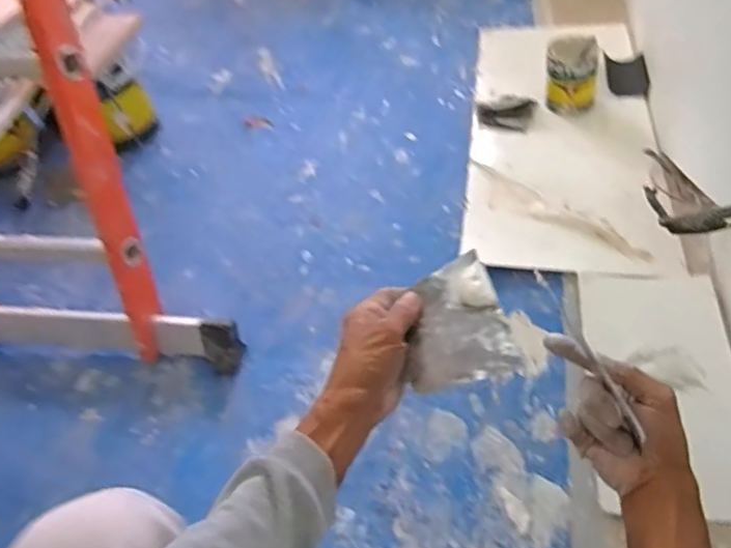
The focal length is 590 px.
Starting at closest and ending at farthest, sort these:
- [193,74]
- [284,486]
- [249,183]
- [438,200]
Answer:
[284,486]
[438,200]
[249,183]
[193,74]

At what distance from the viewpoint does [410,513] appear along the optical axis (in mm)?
784

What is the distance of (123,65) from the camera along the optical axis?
1.30 m

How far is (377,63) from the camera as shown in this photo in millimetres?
1509

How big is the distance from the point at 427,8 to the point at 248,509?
1565 millimetres

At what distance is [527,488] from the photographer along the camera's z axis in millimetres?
769

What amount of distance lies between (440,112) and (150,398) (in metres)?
0.81

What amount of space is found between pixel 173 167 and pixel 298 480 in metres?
1.05

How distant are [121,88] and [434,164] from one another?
69.4cm

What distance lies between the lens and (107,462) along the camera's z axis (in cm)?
93.1

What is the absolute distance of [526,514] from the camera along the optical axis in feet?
2.46

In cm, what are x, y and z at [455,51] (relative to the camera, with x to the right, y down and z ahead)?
(23.6, -57.6, 145.6)

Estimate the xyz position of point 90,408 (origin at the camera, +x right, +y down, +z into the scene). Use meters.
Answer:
(-0.404, 0.195, 0.993)

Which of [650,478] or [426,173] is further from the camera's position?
[426,173]

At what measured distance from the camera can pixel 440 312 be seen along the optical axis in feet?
1.80

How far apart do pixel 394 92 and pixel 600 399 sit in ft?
3.54

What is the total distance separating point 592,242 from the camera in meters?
0.99

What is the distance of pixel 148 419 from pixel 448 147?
0.73 m

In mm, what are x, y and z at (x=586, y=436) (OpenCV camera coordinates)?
(185, 132, 487)

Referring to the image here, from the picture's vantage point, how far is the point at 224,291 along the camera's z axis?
1.08 meters

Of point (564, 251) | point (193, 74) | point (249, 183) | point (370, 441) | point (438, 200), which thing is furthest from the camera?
point (193, 74)

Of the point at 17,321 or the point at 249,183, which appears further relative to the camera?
the point at 249,183

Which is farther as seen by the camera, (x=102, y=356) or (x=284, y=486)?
(x=102, y=356)
